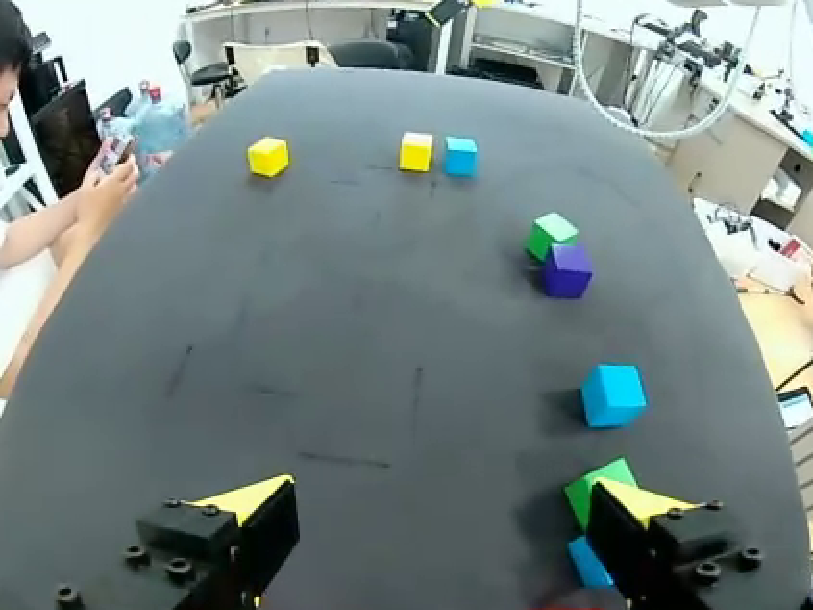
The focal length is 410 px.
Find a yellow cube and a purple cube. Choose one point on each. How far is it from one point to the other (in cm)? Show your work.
Yellow cube: pixel (266, 154), depth ≈ 35.4 cm
Purple cube: pixel (566, 270), depth ≈ 29.3 cm
Difference in the image plane ≈ 30.3 cm
Depth difference = 35.4 − 29.3 = 6.1 cm
Total distance = √(difference in the image plane² + depth difference²) = √(30.3² + 6.1²) = 30.9 cm
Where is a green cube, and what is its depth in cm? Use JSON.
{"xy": [552, 229], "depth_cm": 32.0}
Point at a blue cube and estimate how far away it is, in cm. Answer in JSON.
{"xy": [612, 393], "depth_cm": 23.4}
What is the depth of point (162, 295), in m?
0.271
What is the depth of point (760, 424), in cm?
26.4
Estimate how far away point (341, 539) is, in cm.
19.3
